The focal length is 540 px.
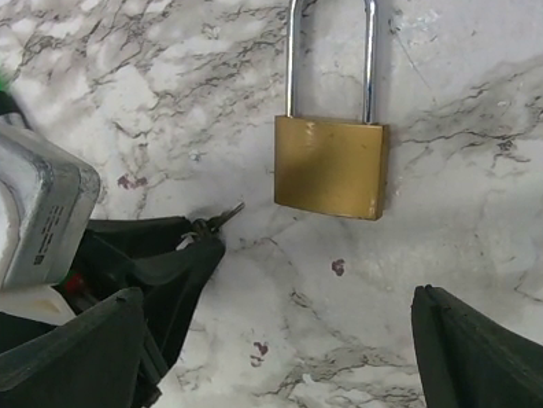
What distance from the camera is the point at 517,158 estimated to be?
0.227 meters

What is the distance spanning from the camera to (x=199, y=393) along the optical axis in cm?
36.2

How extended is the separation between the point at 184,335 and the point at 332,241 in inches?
3.72

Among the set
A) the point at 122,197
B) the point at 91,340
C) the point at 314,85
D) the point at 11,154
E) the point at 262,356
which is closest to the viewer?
the point at 91,340

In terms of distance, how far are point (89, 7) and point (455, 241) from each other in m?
0.248

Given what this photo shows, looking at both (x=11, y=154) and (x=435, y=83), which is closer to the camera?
(x=11, y=154)

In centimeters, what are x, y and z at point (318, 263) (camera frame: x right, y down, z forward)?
(2.6, 3.2, 29.0)

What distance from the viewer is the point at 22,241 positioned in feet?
0.515

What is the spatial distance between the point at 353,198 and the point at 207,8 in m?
0.127

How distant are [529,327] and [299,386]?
0.456 feet

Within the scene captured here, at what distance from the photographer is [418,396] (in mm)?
278

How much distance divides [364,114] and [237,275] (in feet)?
0.414

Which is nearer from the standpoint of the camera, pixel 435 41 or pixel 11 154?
pixel 11 154

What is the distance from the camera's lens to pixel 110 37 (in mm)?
326

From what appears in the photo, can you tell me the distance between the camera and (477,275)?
24.7 centimetres

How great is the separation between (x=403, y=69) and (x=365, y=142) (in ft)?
0.122

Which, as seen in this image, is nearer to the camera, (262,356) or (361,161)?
(361,161)

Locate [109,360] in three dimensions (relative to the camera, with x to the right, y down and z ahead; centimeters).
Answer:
(-3.7, 3.6, 12.2)

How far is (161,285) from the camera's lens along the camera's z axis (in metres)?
0.242

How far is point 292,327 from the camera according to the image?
0.309 meters

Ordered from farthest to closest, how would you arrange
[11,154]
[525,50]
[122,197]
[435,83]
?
[122,197]
[435,83]
[525,50]
[11,154]

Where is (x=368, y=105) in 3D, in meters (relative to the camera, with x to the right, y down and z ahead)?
(0.045, -0.045, 0.248)

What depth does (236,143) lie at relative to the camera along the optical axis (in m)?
0.299
